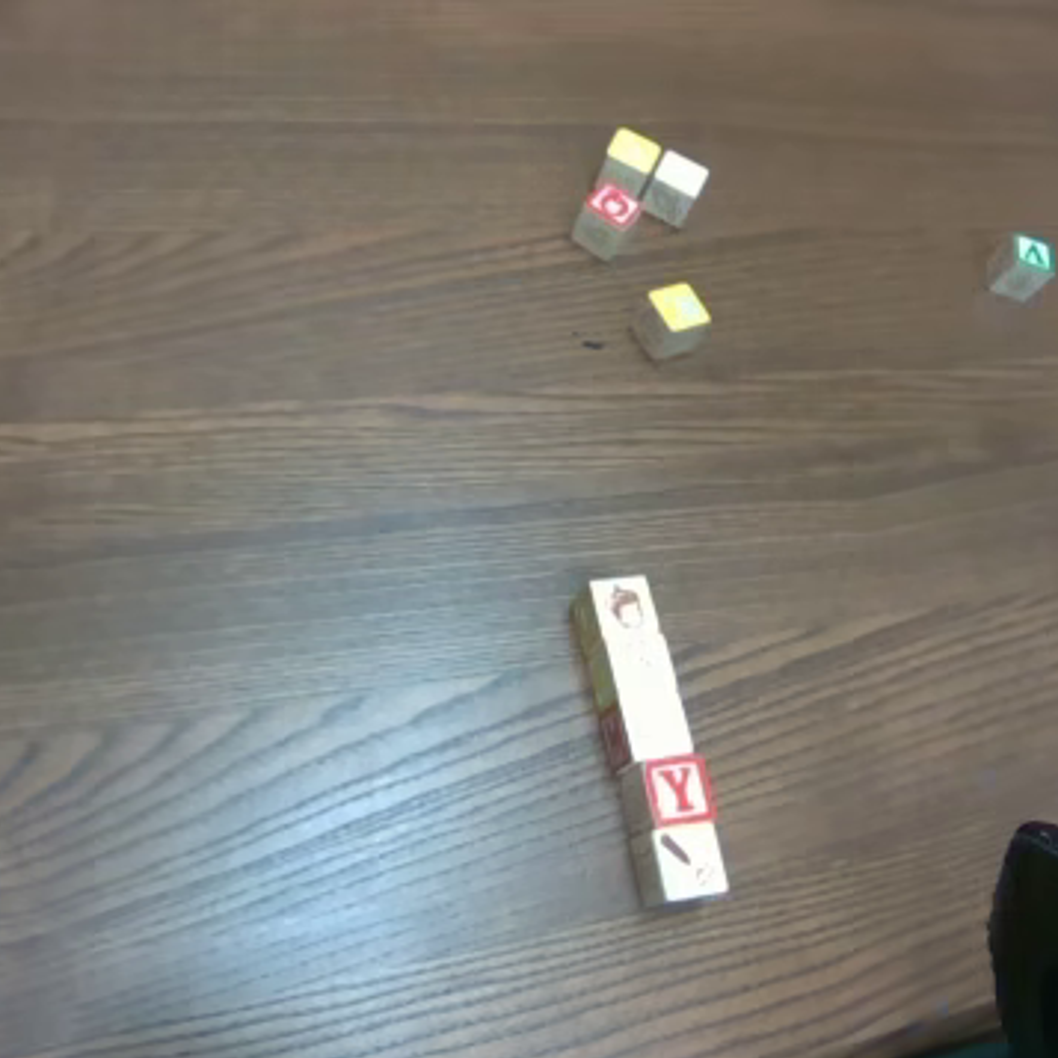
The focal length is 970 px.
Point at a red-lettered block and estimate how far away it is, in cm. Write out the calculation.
Position in the image: (668, 798)
Opposite edges: (625, 800), (712, 785)
Span in pixels = √((712 - 625)² + (800 - 785)²) = 88 px
Actual span ≈ 4.0 cm
Distance = focal length × actual span / span in pixels = 970 × 4.0 / 88 = 44.1 cm
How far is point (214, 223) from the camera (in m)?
0.551
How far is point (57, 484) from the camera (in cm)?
46.1
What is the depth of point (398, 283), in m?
0.562
